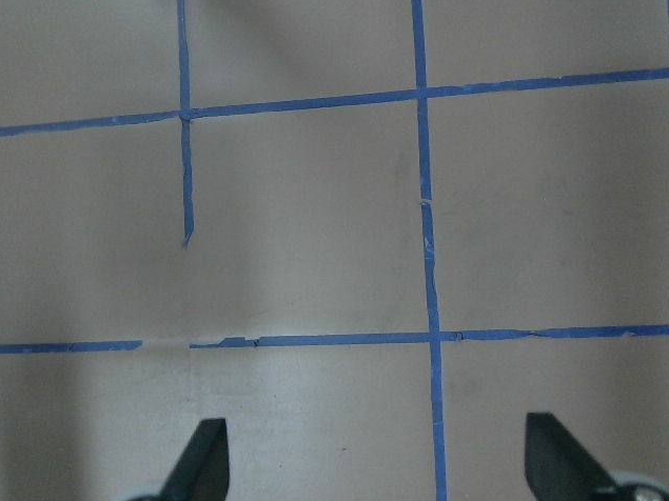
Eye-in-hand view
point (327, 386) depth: 49 centimetres
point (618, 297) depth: 46 centimetres
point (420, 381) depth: 48 centimetres
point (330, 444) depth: 49 centimetres
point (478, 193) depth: 47 centimetres
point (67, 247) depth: 53 centimetres
